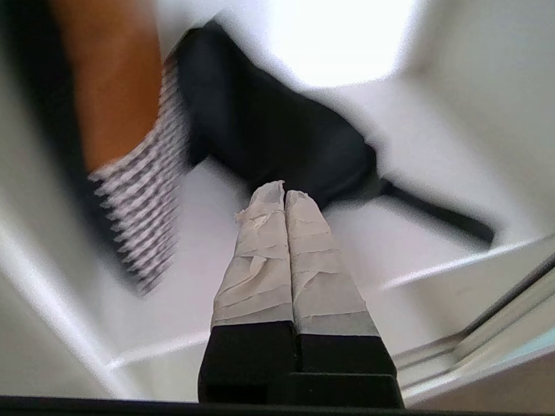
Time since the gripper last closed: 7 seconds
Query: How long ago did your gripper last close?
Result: My gripper last closed 7 seconds ago.
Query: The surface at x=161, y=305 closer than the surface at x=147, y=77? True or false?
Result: false
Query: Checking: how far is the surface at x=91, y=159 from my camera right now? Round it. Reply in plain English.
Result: The camera is separated from the surface at x=91, y=159 by 37 cm.
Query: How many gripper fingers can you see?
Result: Two
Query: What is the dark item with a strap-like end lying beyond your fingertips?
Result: A black fabric item, possibly a bag
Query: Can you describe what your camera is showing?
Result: Your tape-wrapped gripper fingers point into a white bin or drawer-like space holding a blurry black fabric item, with a brown item and a black-and-white checked one on the left.
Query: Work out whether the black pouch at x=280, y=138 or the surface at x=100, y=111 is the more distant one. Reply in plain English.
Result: Of the two, the black pouch at x=280, y=138 and the surface at x=100, y=111, the farther is the black pouch at x=280, y=138.
